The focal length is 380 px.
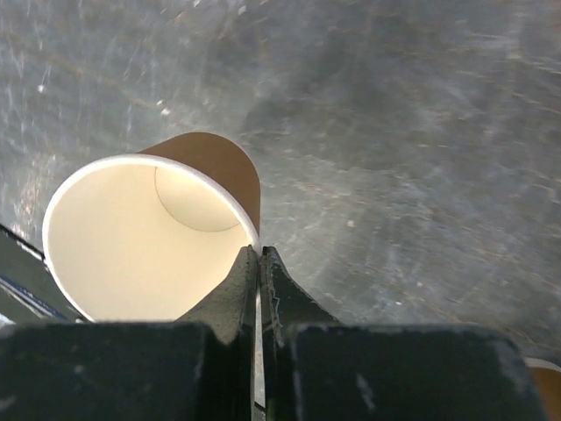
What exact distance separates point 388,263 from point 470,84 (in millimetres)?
136

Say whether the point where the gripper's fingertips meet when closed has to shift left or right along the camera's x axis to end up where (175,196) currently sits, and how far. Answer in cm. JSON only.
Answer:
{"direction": "left", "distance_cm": 4.8}

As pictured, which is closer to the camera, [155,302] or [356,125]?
[155,302]

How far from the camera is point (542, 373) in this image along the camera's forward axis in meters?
0.289

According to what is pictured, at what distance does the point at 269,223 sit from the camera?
30.2 cm

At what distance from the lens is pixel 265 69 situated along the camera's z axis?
0.255 m

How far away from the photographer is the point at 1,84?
30.2 centimetres

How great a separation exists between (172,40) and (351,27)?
12.2cm

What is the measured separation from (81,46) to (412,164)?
255 mm

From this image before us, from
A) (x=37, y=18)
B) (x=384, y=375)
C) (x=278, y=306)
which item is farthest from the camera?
(x=37, y=18)

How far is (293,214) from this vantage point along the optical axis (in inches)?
11.59

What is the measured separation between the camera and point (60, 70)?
0.938 feet

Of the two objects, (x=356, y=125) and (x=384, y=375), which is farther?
(x=356, y=125)

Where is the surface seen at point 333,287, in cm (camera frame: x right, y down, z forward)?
(4.3, 6.3, 31.4)

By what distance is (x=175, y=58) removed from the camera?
26.4cm

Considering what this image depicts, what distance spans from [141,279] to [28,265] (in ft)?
0.950

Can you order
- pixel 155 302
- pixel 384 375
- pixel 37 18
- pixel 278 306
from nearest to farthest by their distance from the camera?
pixel 384 375 → pixel 278 306 → pixel 155 302 → pixel 37 18

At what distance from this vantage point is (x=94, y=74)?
282 millimetres

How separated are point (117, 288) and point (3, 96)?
0.828 ft

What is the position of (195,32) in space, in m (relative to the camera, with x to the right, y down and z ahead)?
(-0.058, -0.121, 0.254)

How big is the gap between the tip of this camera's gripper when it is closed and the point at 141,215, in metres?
0.074

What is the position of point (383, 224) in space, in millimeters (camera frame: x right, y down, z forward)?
(75, 11, 282)

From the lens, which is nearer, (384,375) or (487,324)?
(384,375)

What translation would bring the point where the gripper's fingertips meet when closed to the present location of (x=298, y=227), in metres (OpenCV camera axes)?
(0.022, -0.004, 0.149)

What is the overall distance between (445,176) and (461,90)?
0.182 ft

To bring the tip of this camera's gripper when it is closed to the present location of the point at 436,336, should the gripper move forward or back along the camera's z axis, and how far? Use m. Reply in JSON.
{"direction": "back", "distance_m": 0.115}

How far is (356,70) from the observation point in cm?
24.4
